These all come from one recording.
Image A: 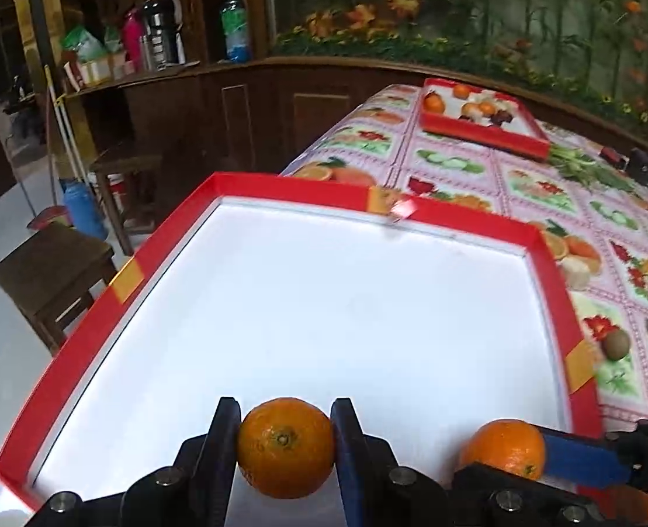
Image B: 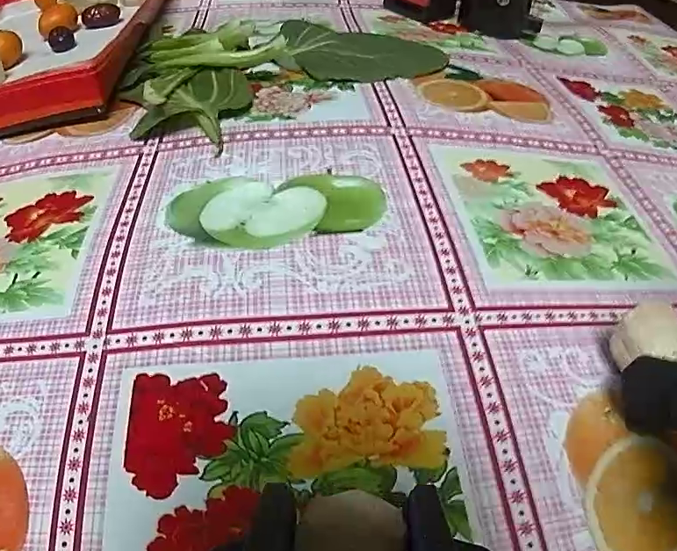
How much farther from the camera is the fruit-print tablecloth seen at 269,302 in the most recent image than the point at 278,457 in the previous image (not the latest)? 8.3 cm
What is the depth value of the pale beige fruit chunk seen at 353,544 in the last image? 11.5 cm
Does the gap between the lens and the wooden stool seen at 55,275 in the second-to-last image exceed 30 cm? yes
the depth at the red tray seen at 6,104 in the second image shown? 24.7 cm
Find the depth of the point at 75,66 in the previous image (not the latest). 125.8 cm
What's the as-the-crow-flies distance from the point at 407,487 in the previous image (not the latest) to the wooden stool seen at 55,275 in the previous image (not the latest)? 86.8 cm
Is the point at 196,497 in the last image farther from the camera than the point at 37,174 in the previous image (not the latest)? no
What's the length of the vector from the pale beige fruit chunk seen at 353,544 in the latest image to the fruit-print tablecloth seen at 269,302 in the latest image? 8.4 cm
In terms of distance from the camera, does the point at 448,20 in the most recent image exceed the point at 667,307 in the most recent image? yes
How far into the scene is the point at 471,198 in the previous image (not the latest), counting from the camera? 33.9 cm
